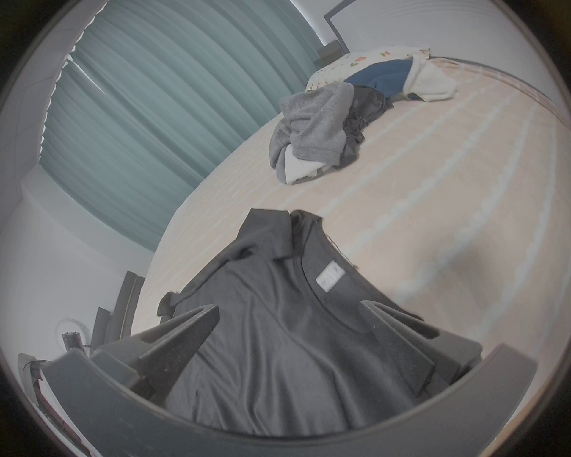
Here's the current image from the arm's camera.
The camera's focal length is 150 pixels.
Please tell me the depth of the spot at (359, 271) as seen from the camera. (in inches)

6.1 inches.

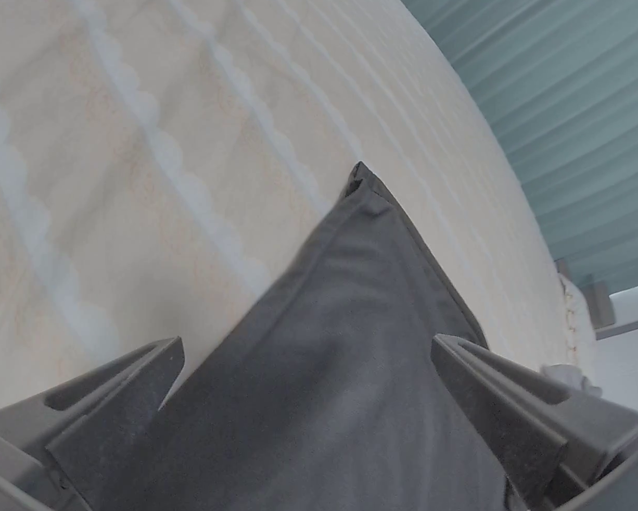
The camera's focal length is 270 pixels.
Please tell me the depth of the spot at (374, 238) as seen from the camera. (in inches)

8.0 inches.

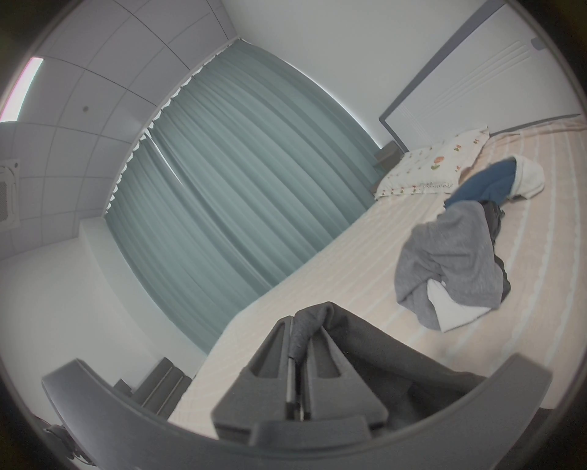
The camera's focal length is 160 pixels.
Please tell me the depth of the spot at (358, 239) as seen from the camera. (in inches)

31.2 inches.

